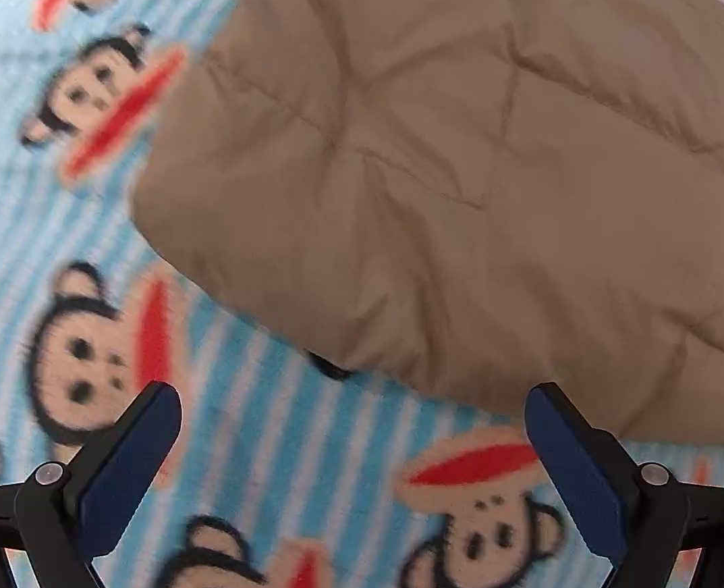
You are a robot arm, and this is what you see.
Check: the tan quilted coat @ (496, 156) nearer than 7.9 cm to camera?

no

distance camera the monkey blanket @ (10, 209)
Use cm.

12.7

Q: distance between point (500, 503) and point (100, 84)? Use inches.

9.5

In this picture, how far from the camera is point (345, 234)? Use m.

0.121

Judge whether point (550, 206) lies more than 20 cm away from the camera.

no

